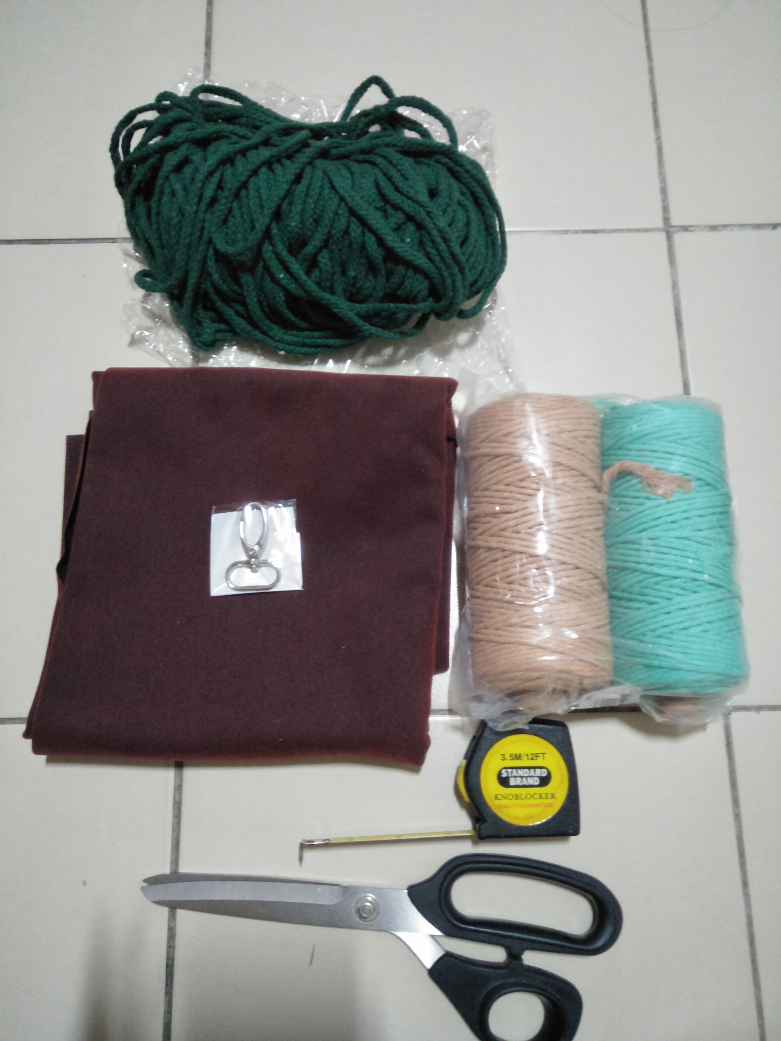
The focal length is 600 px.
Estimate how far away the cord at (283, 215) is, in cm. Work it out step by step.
Edge pixels: (126, 215), (503, 215)
True size: about 22.8 cm
Size in pixels = 503 - 126 = 377 px
Depth = focal length * true size / size in pixels = 600 * 22.8 / 377 = 36.3 cm
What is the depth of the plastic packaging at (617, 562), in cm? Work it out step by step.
Edge pixels: (521, 395), (521, 726)
True size: about 17.5 cm
Size in pixels = 726 - 395 = 331 px
Depth = focal length * true size / size in pixels = 600 * 17.5 / 331 = 31.7 cm
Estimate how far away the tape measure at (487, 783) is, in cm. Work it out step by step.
Edge pixels: (299, 843), (579, 816)
True size: about 14.7 cm
Size in pixels = sqrt((579 - 299)^2 + (843 - 816)^2) = 281 px
Depth = focal length * true size / size in pixels = 600 * 14.7 / 281 = 31.4 cm
